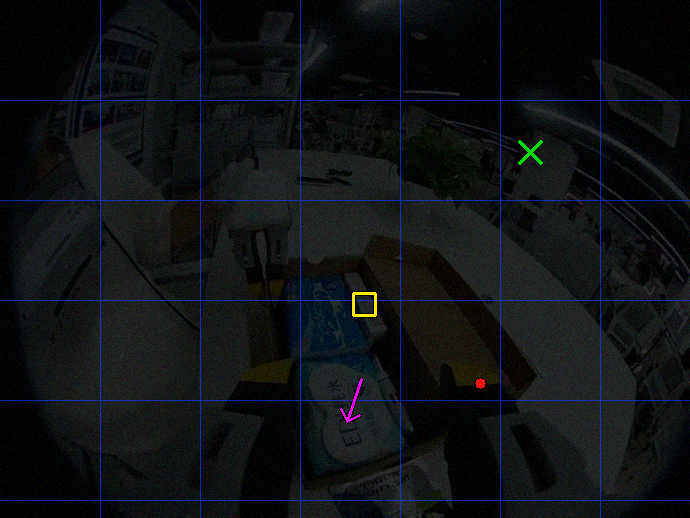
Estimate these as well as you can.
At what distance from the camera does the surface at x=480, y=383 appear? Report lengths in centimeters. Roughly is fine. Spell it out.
eight centimetres

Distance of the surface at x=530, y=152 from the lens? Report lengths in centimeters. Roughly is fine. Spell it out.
three hundred seventy-six centimetres

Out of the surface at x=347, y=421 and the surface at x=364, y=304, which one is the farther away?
the surface at x=364, y=304

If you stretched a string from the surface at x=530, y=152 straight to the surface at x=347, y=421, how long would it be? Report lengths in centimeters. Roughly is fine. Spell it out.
six hundred centimetres

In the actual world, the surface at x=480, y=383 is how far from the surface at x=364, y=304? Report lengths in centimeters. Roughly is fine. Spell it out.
twenty-five centimetres

